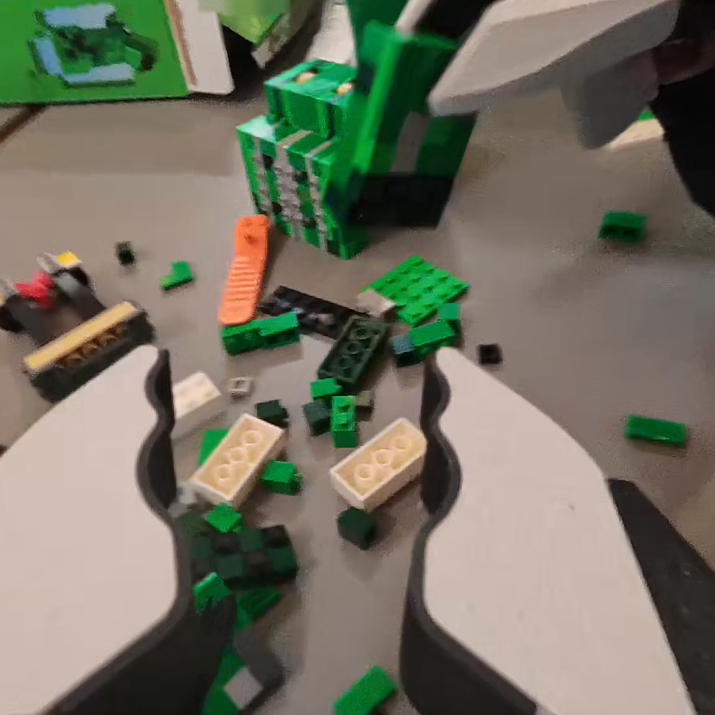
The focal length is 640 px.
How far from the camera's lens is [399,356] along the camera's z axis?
0.245 meters

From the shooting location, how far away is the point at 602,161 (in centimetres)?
33.8

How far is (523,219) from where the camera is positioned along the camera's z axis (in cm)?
31.1

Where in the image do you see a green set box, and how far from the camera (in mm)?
(49, 34), 445 mm

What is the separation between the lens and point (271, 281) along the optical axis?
0.980 ft

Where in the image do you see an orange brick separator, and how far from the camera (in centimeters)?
(244, 268), 29.7 centimeters

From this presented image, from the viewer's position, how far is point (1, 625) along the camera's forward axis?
0.065 m

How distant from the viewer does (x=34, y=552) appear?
0.243 feet

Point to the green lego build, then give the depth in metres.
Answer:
[304, 165], 0.283 metres

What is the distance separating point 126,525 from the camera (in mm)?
79

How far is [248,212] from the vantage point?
1.125 ft
